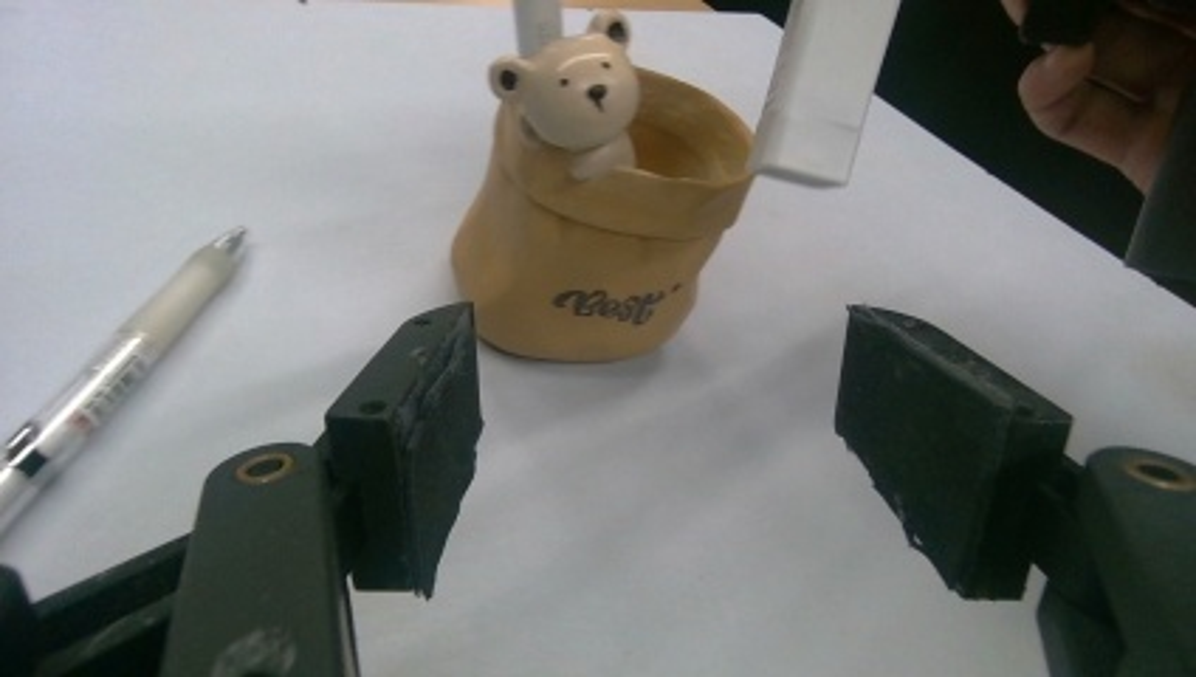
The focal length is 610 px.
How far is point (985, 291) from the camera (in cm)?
32.7
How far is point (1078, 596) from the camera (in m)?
0.065
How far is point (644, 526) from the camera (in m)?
0.177
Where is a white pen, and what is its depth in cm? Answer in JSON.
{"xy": [46, 441], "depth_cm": 13.9}
